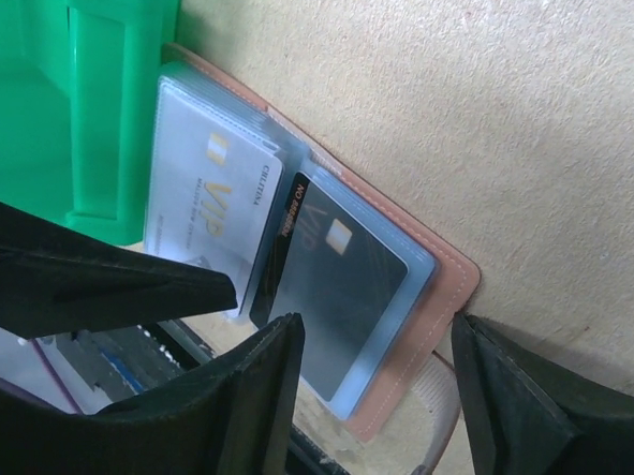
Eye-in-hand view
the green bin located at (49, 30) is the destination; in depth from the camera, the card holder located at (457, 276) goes farther
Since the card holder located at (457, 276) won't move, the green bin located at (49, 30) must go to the right in the image to meet it.
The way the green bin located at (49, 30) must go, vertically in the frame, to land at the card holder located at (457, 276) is down.
